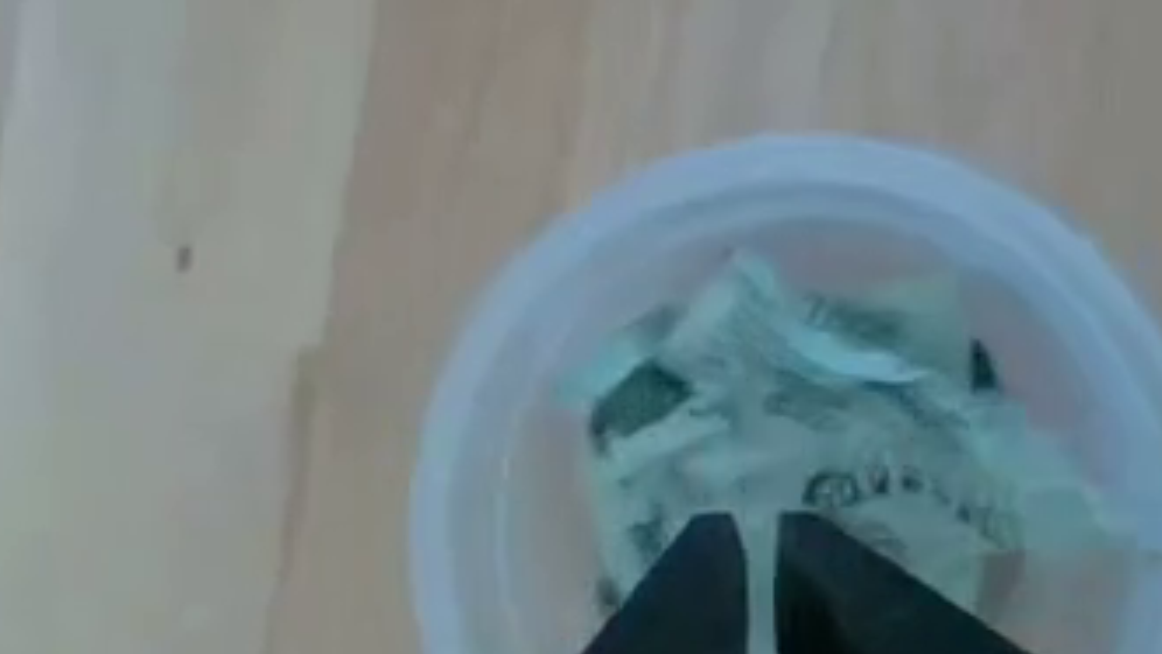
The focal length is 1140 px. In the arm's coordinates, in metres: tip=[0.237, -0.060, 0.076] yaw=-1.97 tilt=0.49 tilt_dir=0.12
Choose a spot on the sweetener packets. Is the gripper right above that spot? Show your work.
Sweetener packets: pixel (817, 438)
Spot straight below the gripper: (837, 498)
Offset right in the picture ≈ 0.000 m
Offset up in the picture ≈ 0.011 m
Picture right, in the arm's axes = (cos(yaw), sin(yaw)) = (cos(-1.97), sin(-1.97)) = (-0.389, -0.921)
Picture up, in the arm's axes = (-sin(yaw), cos(yaw)) = (0.921, -0.389)
Move = offset right × picture right + offset up × picture up = 0.000 × (-0.389, -0.921) + 0.011 × (0.921, -0.389) = (0.010, -0.004) m
New position = tip + move = (0.237, -0.060) + (0.010, -0.004) = (0.247, -0.064) m
Length of the move = √(0.010² + (-0.004)²) = 0.011 m
Lined up (within 0.02 m)? 0.011 < 0.02, so yes
